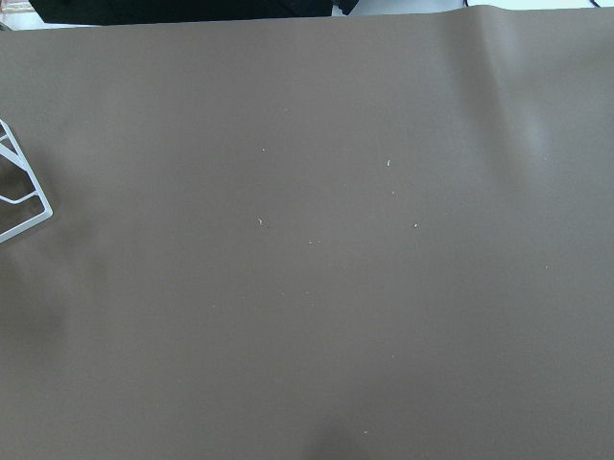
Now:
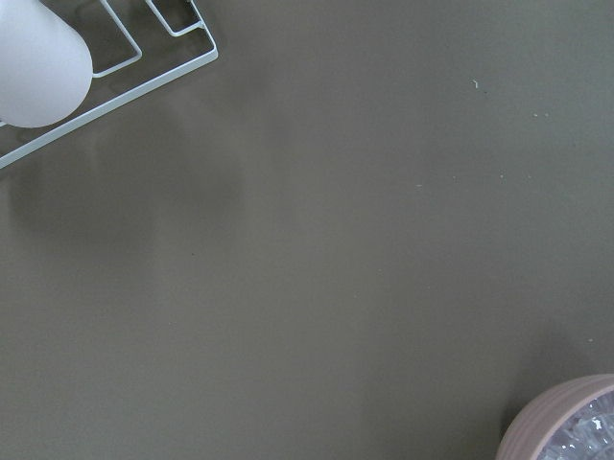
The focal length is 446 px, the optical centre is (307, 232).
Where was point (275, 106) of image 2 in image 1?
[96, 250]
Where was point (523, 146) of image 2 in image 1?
[300, 268]
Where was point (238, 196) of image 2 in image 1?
[62, 325]
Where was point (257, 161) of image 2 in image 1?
[79, 295]
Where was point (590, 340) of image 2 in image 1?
[365, 431]
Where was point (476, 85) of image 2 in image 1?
[260, 222]
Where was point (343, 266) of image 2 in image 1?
[148, 379]
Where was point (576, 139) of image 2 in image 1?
[345, 259]
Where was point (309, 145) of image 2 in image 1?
[122, 279]
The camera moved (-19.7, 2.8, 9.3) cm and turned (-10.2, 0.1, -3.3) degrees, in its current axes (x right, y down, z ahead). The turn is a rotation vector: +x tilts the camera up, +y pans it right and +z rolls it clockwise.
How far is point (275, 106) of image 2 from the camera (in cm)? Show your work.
In image 1: (96, 250)
Lens distortion: small
Without the rotation = (96, 250) rotated by (10.2, -0.1, 3.3) degrees = (94, 158)
Parallax in x = 94 - 275 = -181 px
Pixels from centre = 94 - 307 = -213 px
Depth = (focal length * move right - pixels from centre * move ahead) / parallax = (446 * (-19.7) - (-213) * 9.3) / (-181) = (-8786.2 - (-1980.9)) / (-181) = -6805.3 / (-181) = 37.6 cm
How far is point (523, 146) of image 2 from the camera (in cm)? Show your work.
In image 1: (300, 268)
Lens distortion: small
Without the rotation = (300, 268) rotated by (10.2, -0.1, 3.3) degrees = (299, 188)
Parallax in x = 299 - 523 = -224 px
Pixels from centre = 299 - 307 = -8 px
Depth = (focal length * move right - pixels from centre * move ahead) / parallax = (446 * (-19.7) - (-8) * 9.3) / (-224) = (-8786.2 - (-74.4)) / (-224) = -8711.8 / (-224) = 38.9 cm
